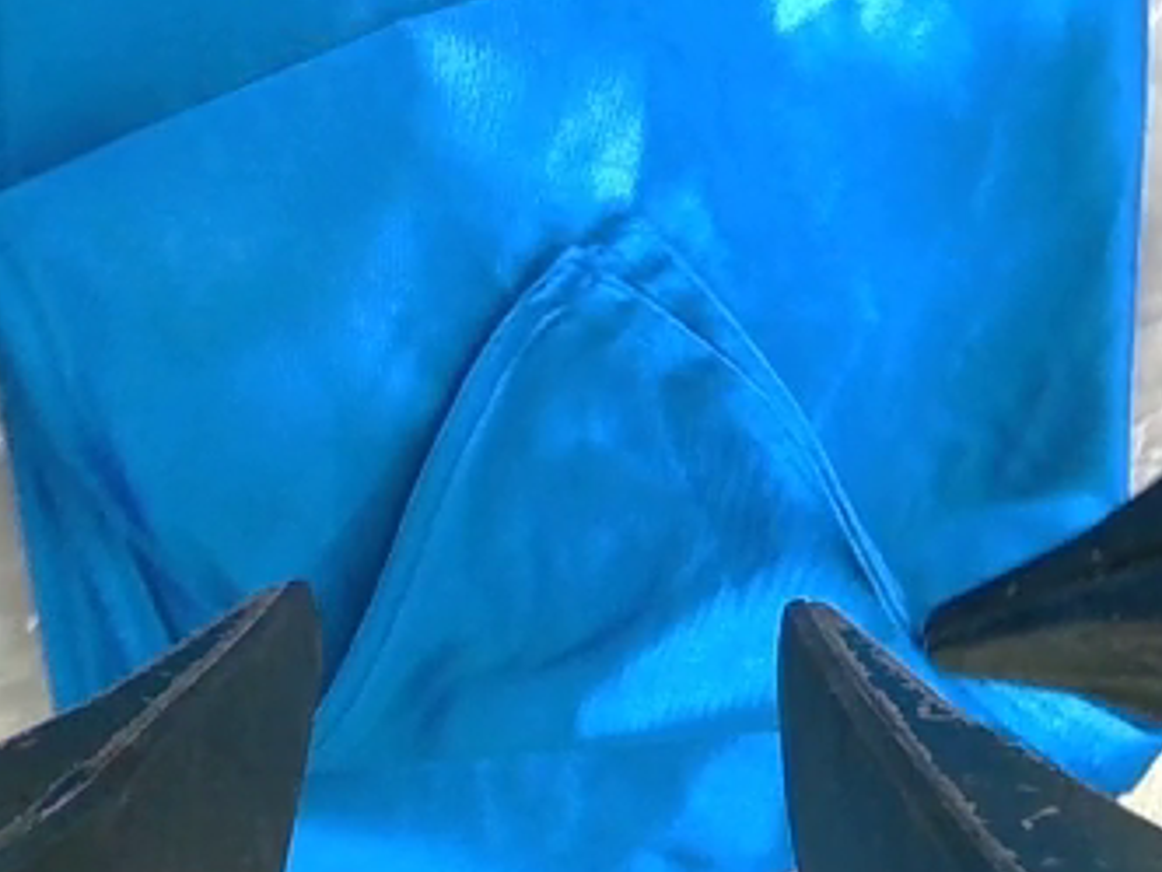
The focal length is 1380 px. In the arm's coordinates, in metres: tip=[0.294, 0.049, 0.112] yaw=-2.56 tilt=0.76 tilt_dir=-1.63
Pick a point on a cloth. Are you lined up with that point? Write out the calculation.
Cloth: pixel (551, 211)
Where the gripper would land if lowered straight down: (274, 413)
Offset right in the picture ≈ 0.052 m
Offset up in the picture ≈ 0.032 m
Picture right, in the arm's axes = (cos(yaw), sin(yaw)) = (cos(-2.56), sin(-2.56)) = (-0.836, -0.549)
Picture up, in the arm's axes = (-sin(yaw), cos(yaw)) = (0.549, -0.836)
Move = offset right * picture right + offset up * picture up = 0.052 * (-0.836, -0.549) + 0.032 * (0.549, -0.836) = (-0.026, -0.055) m
New position = tip + move = (0.294, 0.049) + (-0.026, -0.055) = (0.268, -0.006) m
Distance to move = sqrt((-0.026)^2 + (-0.055)^2) = 0.061 m
Lined up (within 0.02 m)? 0.061 >= 0.02, so no
